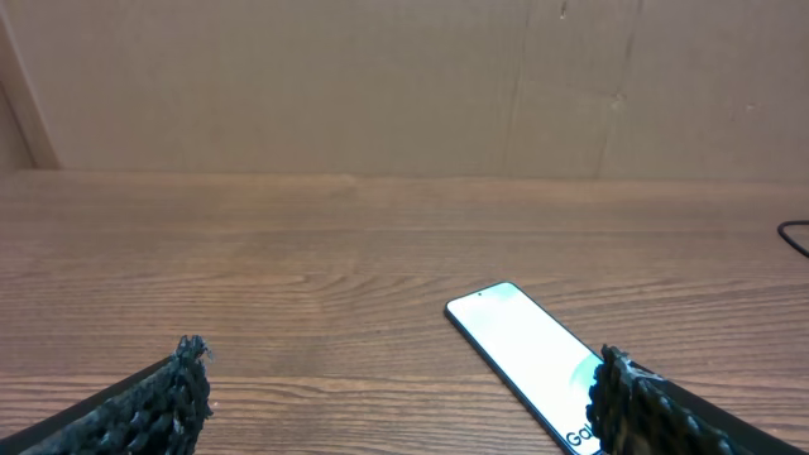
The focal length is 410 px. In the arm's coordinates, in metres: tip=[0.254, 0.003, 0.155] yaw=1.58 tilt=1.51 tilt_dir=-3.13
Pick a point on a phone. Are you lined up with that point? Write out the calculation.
Phone: pixel (525, 360)
Going straight down, the gripper lands: below the image
Gap right in the image ≈ 0.095 m
Gap up in the image ≈ 0.151 m
Image right, in the arm's axes = (cos(yaw), sin(yaw)) = (cos(1.58), sin(1.58)) = (-0.009, 1.000)
Image up, in the arm's axes = (-sin(yaw), cos(yaw)) = (-1.000, -0.009)
Move = gap right × image right + gap up × image up = 0.095 × (-0.009, 1.000) + 0.151 × (-1.000, -0.009) = (-0.152, 0.094) m
Goal = tip + move = (0.254, 0.003) + (-0.152, 0.094) = (0.102, 0.097) m
Distance to move = √((-0.152)² + 0.094²) = 0.179 m
Lined up (within 0.02 m)? 0.179 ≥ 0.02, so no
